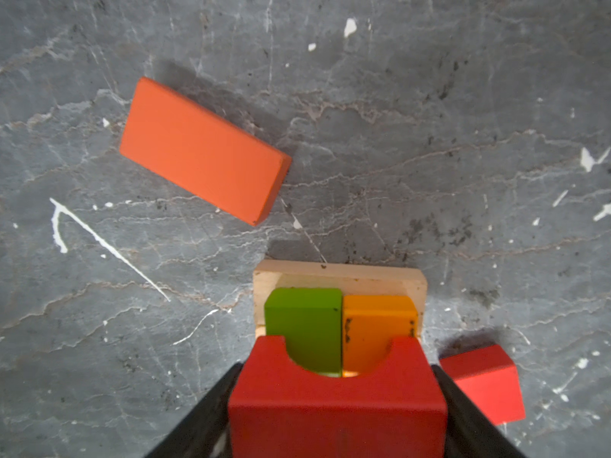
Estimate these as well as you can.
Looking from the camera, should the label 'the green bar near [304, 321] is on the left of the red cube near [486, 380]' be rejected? No
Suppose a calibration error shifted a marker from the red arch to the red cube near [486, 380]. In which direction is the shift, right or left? Right
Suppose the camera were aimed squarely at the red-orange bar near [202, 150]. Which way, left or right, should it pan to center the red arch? Right
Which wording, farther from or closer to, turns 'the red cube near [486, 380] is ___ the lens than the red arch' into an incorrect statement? Closer to
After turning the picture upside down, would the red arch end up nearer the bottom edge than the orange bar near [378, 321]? No
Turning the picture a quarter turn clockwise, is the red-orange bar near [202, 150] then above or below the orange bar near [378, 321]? Above
